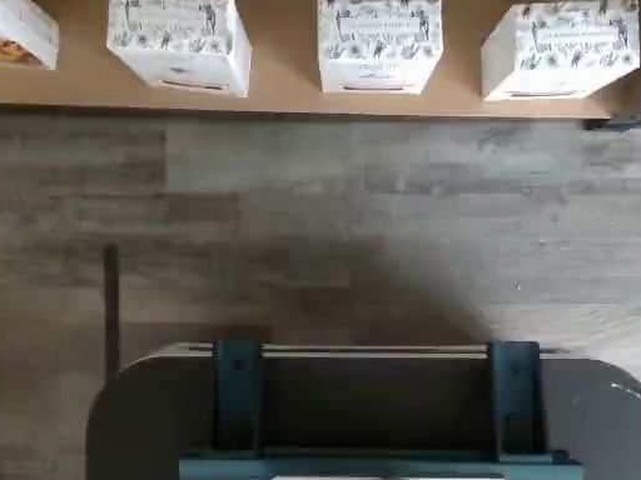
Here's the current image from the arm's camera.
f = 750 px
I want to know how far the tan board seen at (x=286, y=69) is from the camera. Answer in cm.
around 95.0 cm
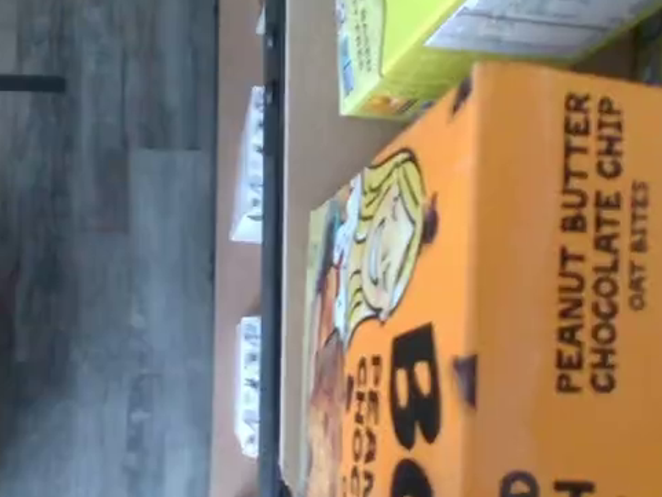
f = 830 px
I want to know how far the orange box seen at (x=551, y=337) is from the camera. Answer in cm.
around 12.6 cm
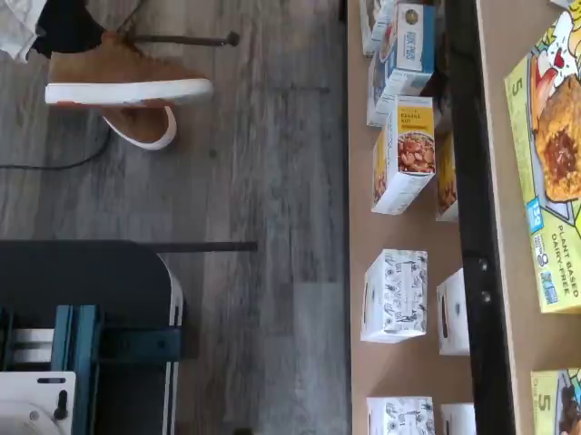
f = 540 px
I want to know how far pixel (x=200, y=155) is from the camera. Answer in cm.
around 134.6 cm
